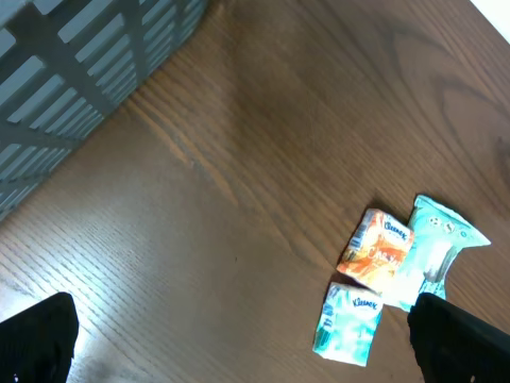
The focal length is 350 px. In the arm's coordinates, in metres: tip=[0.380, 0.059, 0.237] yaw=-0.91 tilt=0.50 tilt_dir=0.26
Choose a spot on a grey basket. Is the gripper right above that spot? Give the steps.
Grey basket: at (2, 118)
Spot straight below the gripper: (184, 227)
Gap right in the image ~ -0.080 m
Gap up in the image ~ 0.061 m
Image right, in the arm's axes = (cos(yaw), sin(yaw)) = (cos(-0.91), sin(-0.91)) = (0.614, -0.790)
Image up, in the arm's axes = (-sin(yaw), cos(yaw)) = (0.790, 0.614)
Move = gap right * image right + gap up * image up = -0.080 * (0.614, -0.790) + 0.061 * (0.790, 0.614) = (-0.001, 0.101) m
Goal = tip + move = (0.380, 0.059) + (-0.001, 0.101) = (0.379, 0.160) m
Distance to move = sqrt((-0.001)**2 + 0.101**2) = 0.101 m
Lined up (within 0.02 m)? 0.101 >= 0.02, so no
